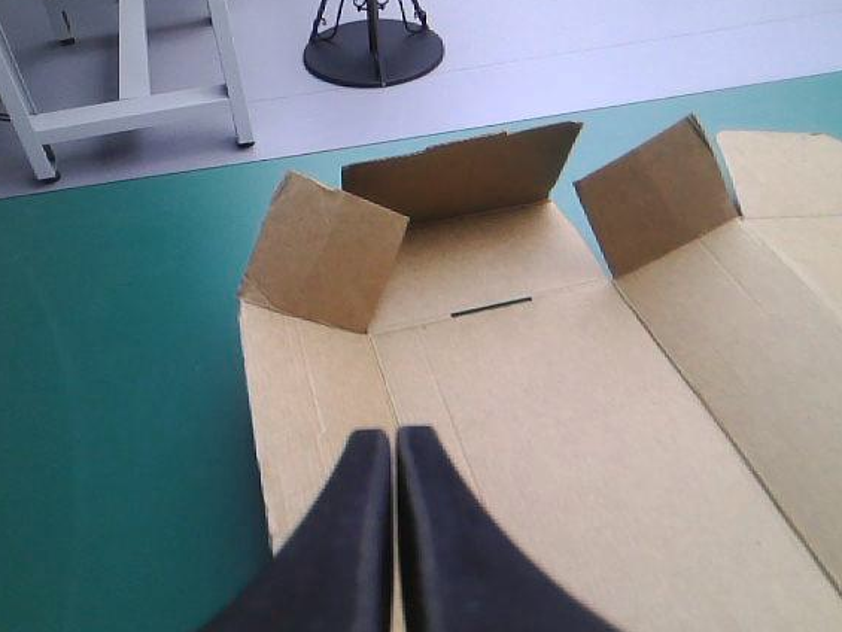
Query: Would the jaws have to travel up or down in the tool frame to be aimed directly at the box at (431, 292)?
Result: down
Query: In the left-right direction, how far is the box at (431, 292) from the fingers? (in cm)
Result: 3.6 centimetres right
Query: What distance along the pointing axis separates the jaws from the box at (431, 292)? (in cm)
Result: 39.0 centimetres
